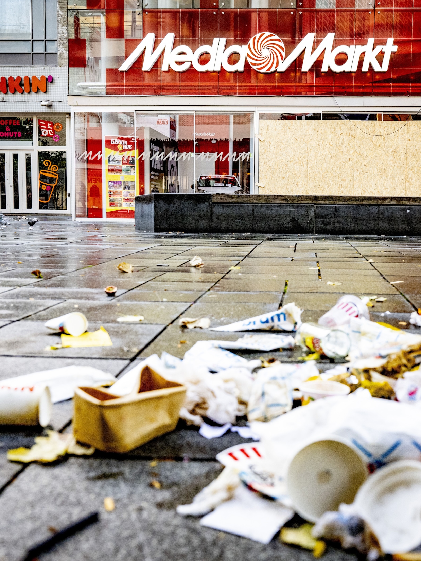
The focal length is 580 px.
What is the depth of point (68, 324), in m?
2.61
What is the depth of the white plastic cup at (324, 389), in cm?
176.4
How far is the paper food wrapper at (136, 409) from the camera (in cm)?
146.3
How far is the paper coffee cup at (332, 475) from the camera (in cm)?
117.1
